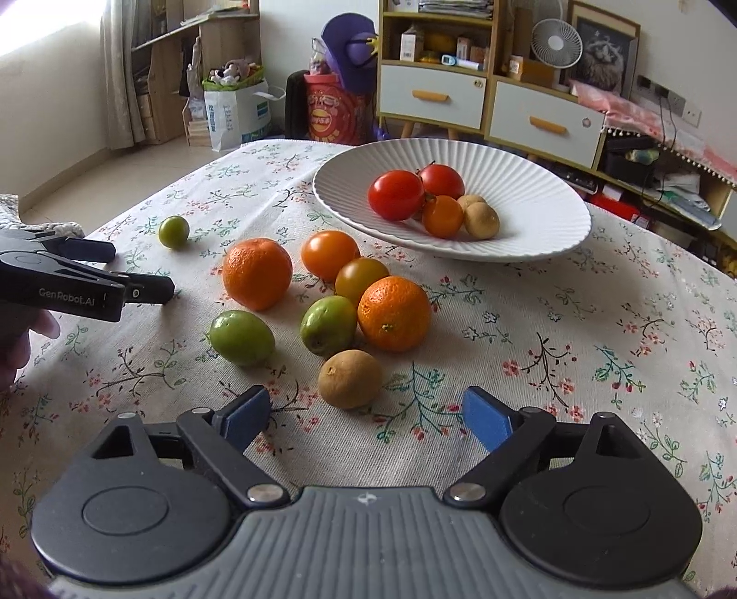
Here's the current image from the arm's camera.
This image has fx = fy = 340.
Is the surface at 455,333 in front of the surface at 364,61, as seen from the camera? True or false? True
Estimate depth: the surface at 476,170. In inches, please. 11.7 in
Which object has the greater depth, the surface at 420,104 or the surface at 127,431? The surface at 420,104
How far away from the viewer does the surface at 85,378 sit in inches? 6.1 in
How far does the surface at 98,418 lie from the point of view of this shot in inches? 5.5 in
